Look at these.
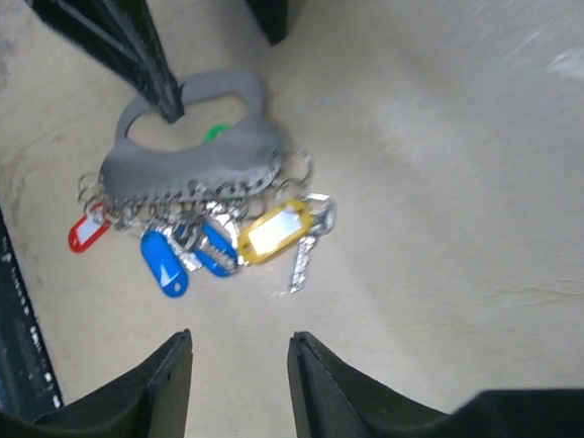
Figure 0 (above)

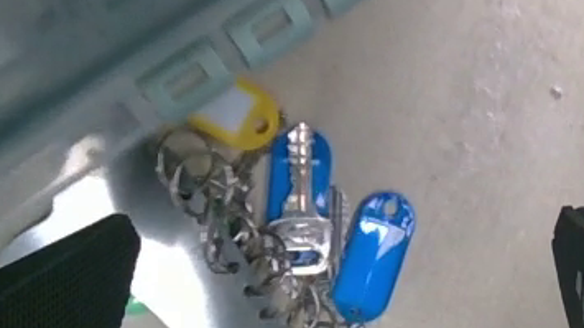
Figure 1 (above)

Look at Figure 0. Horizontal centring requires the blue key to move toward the right.
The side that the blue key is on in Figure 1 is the right.
